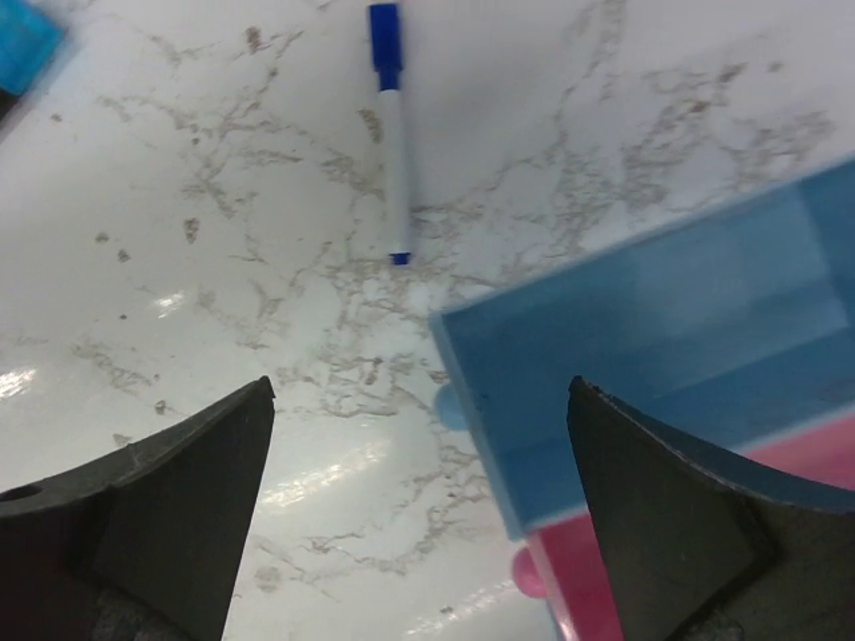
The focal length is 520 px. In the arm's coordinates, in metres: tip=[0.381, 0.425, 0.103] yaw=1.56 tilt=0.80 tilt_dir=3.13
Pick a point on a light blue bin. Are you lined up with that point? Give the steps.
Light blue bin: at (714, 321)
Going straight down, the gripper lands at: (419, 356)
Gap right in the image: about 0.128 m
Gap up in the image: about 0.015 m
Image right, in the arm's axes = (cos(yaw), sin(yaw)) = (cos(1.56), sin(1.56)) = (0.011, 1.000)
Image up, in the arm's axes = (-sin(yaw), cos(yaw)) = (-1.000, 0.011)
Move = gap right * image right + gap up * image up = 0.128 * (0.011, 1.000) + 0.015 * (-1.000, 0.011) = (-0.014, 0.128) m
Target = tip + move = (0.381, 0.425) + (-0.014, 0.128) = (0.367, 0.553) m
Distance to move = sqrt((-0.014)^2 + 0.128^2) = 0.129 m
Lined up (within 0.02 m)? 0.129 >= 0.02, so no
